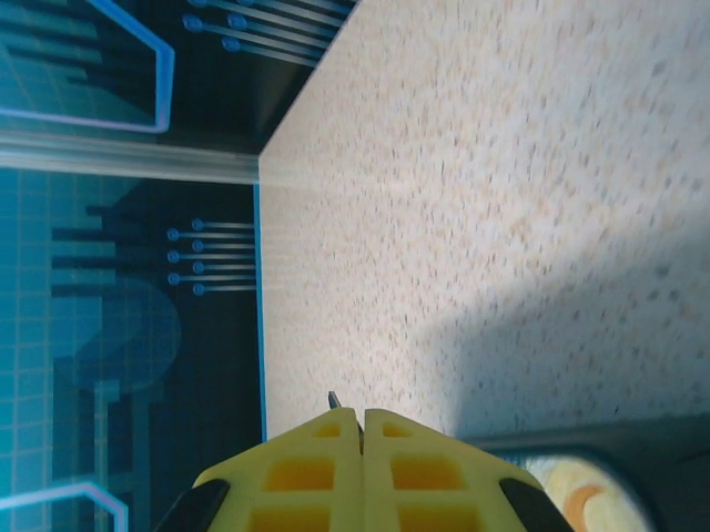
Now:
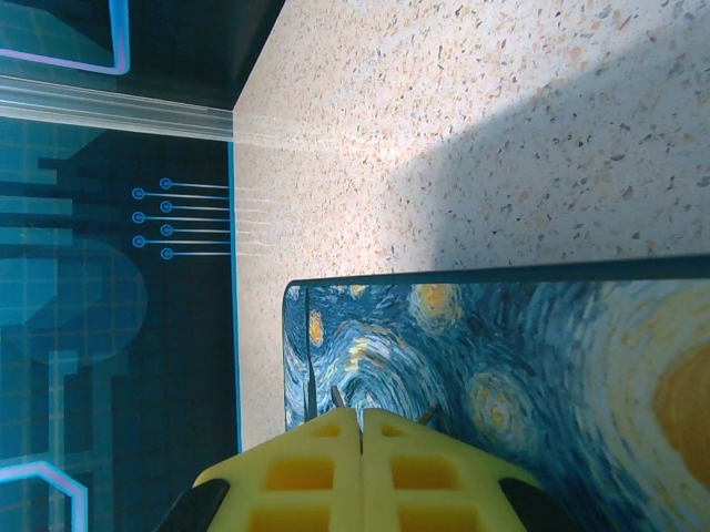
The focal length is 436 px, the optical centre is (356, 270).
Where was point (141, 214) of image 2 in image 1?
[175, 254]
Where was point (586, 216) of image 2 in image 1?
[547, 322]
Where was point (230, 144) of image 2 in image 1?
[255, 187]
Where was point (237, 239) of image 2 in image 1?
[263, 275]
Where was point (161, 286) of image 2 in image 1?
[193, 319]
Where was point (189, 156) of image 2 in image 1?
[218, 199]
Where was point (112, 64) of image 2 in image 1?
[154, 125]
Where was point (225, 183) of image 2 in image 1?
[251, 222]
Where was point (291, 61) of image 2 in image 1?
[314, 132]
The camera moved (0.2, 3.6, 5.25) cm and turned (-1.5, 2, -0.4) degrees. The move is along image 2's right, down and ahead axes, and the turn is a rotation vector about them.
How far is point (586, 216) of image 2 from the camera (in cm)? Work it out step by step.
Same point in image 1: (547, 322)
Lens distortion: small
With the camera's turn undone = (547, 322) rotated by (1.5, -2, 0.4) degrees = (528, 311)
Disparity in y = 311 - 216 = 95 px
Pixels from centre = 311 - 270 = 41 px
Depth = (focal length * move down - pixels from centre * move ahead) / disparity = (436 * 3.6 - 41 * 5.25) / 95 = (1569.6 - 215.25) / 95 = 1354.35 / 95 = 14.3 cm
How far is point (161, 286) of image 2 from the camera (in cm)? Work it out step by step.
Same point in image 1: (193, 319)
Lens distortion: small
With the camera's turn undone = (193, 319) rotated by (1.5, -2, 0.4) degrees = (176, 307)
Disparity in y = 307 - 286 = 21 px
Pixels from centre = 307 - 270 = 37 px
Depth = (focal length * move down - pixels from centre * move ahead) / disparity = (436 * 3.6 - 37 * 5.25) / 21 = (1569.6 - 194.25) / 21 = 1375.35 / 21 = 65.5 cm
